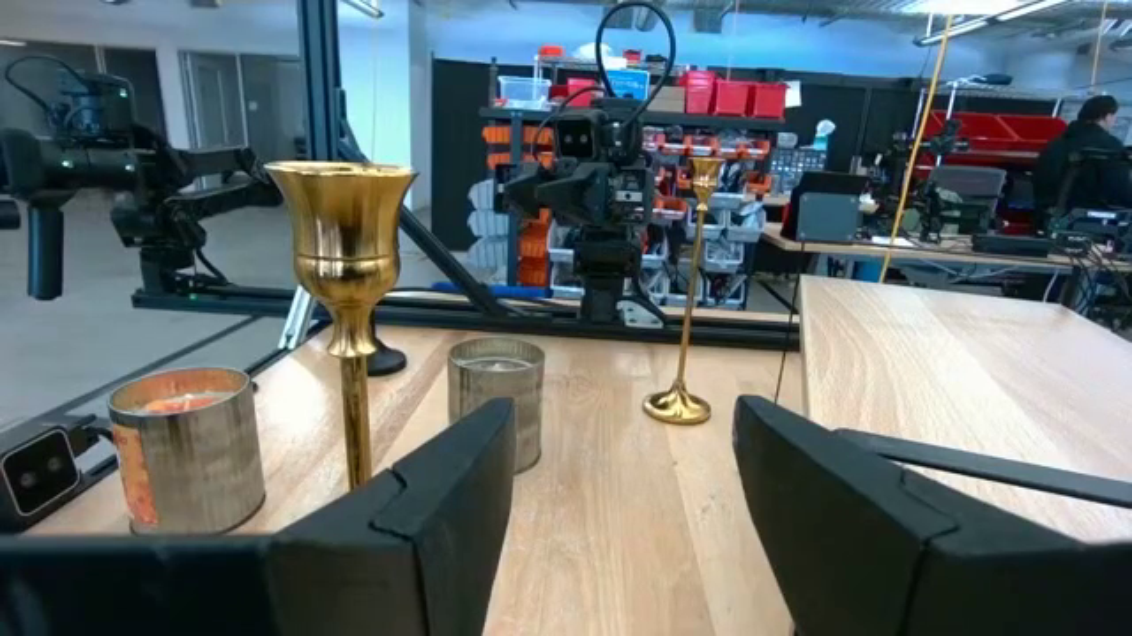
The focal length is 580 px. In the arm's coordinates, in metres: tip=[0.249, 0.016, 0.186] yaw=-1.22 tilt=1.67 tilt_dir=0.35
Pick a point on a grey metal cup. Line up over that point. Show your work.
Grey metal cup: pixel (190, 467)
Going straight down, the gripper lands: below the image
Gap right in the image: about -0.232 m
Gap up in the image: about 0.210 m
Image right, in the arm's axes = (cos(yaw), sin(yaw)) = (cos(-1.22), sin(-1.22)) = (0.344, -0.939)
Image up, in the arm's axes = (-sin(yaw), cos(yaw)) = (0.939, 0.344)
Move = gap right * image right + gap up * image up = -0.232 * (0.344, -0.939) + 0.210 * (0.939, 0.344) = (0.117, 0.290) m
New position = tip + move = (0.249, 0.016) + (0.117, 0.290) = (0.366, 0.306) m
Distance to move = sqrt(0.117^2 + 0.290^2) = 0.313 m
Lined up before the move (within 0.02 m)? 0.313 >= 0.02, so no
